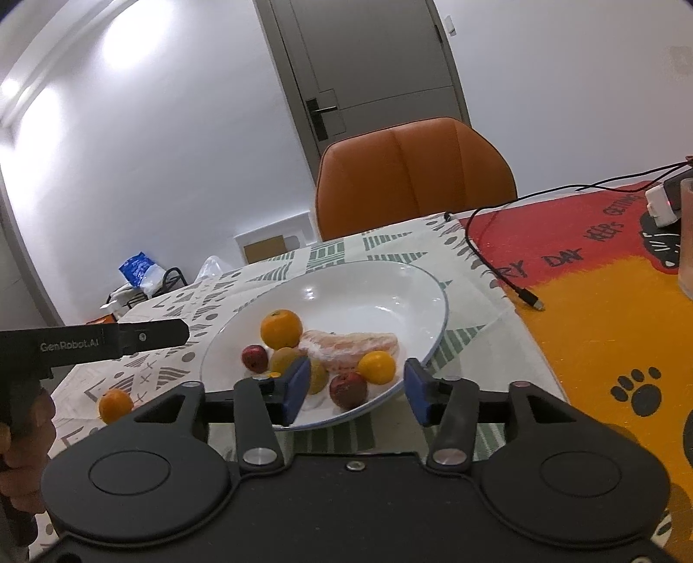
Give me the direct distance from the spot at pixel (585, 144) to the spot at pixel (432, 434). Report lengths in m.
My estimate is 0.914 m.
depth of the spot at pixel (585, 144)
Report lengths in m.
I'd estimate 0.672 m.
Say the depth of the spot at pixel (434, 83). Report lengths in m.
Roughly 1.400 m from the viewpoint.
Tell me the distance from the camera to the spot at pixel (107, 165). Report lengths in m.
1.507 m, roughly.
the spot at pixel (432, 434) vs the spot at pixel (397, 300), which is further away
The spot at pixel (397, 300) is more distant.
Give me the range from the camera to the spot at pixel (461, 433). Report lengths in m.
Looks like 0.064 m.
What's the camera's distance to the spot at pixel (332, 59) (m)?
1.348 m from the camera.
